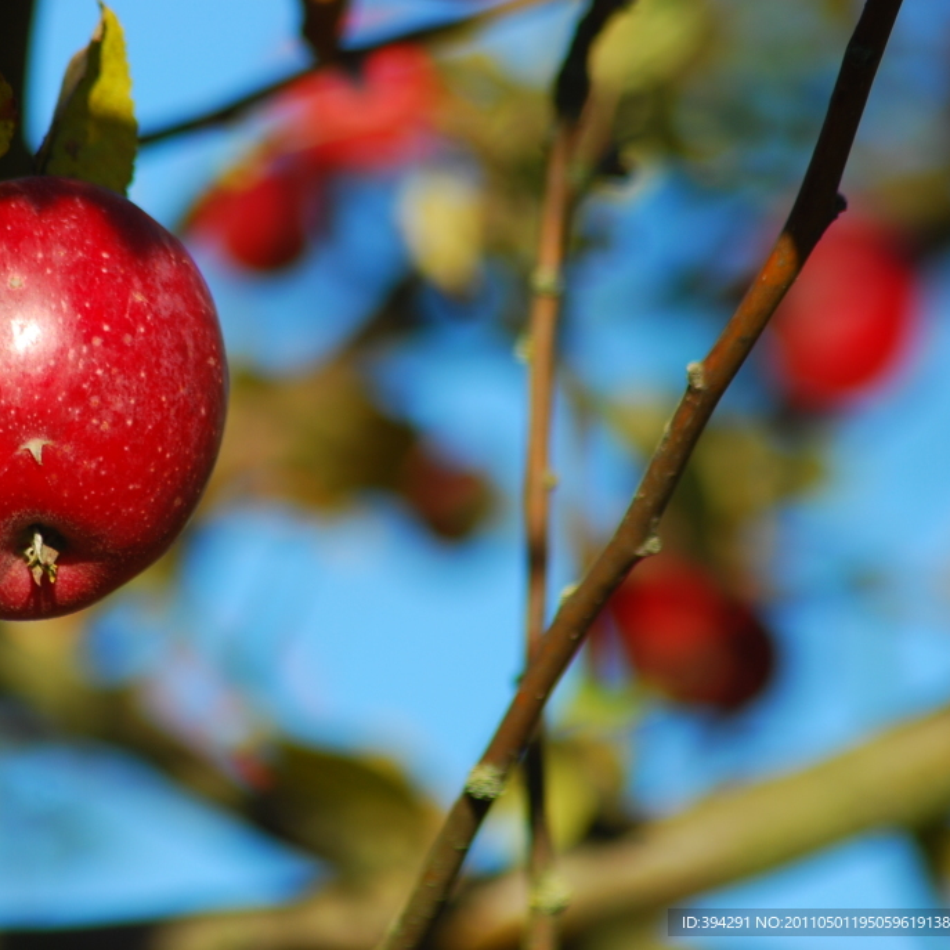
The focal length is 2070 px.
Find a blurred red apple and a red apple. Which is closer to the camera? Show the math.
Blurred red apple: at (844, 317), depth ≈ 72.1 cm
Red apple: at (13, 394), depth ≈ 34.0 cm
Compare the depths: 34.0 < 72.1
Closer: red apple
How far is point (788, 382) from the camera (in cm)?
71.5
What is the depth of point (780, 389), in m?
0.72
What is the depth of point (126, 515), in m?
0.35
